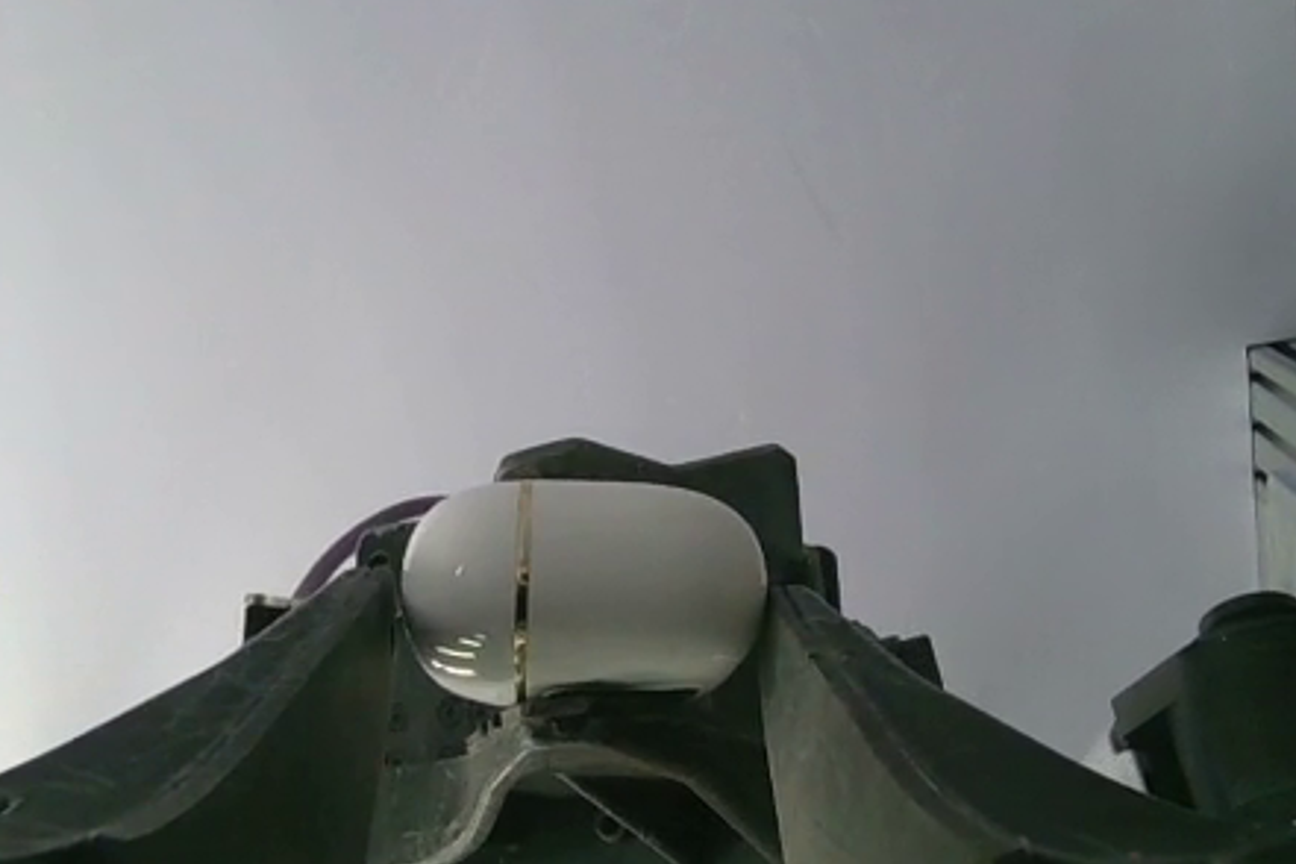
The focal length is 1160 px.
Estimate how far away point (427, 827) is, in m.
0.21
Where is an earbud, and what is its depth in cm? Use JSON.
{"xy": [542, 586], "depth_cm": 13.9}
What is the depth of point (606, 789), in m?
0.19
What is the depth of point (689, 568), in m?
0.14
